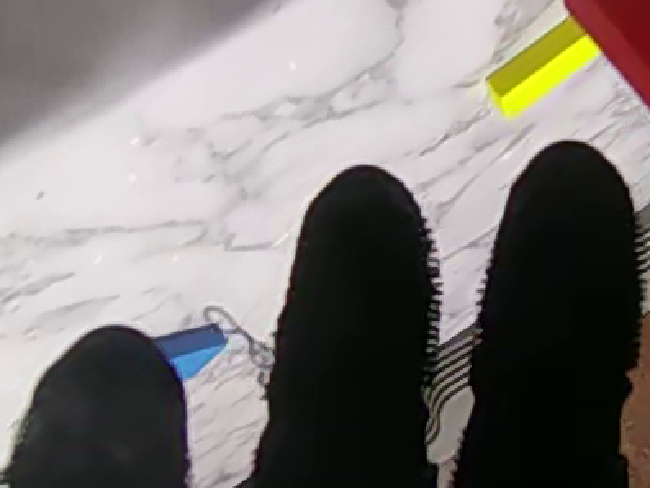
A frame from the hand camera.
[request] 24 centimetres: is the spot at column 326, row 22 farther than that from the camera?
1: No
2: Yes
[reply] 1
[request] In this picture, how far from the camera is the spot at column 622, row 118?
1: 36.0 centimetres
2: 79.1 centimetres
[reply] 1
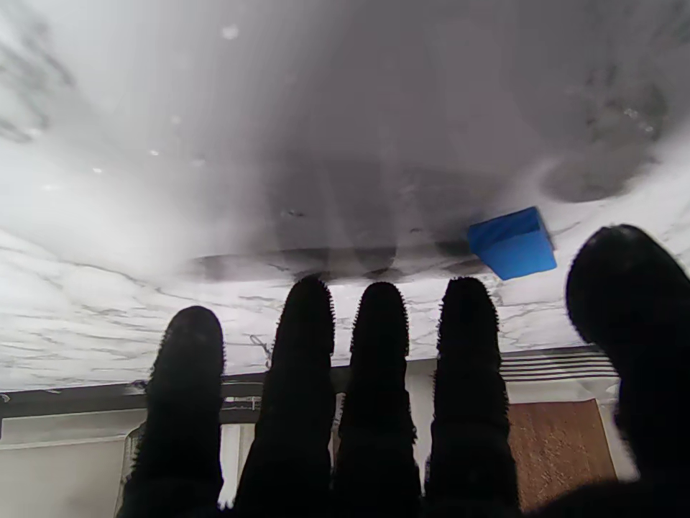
[request] 30 centimetres: is the spot at column 177, row 272 farther than that from the camera?
1: No
2: Yes
[reply] 1
[request] In this picture, how far from the camera is the spot at column 36, row 414?
1: 14.4 centimetres
2: 94.7 centimetres
3: 50.5 centimetres
4: 27.0 centimetres
[reply] 3
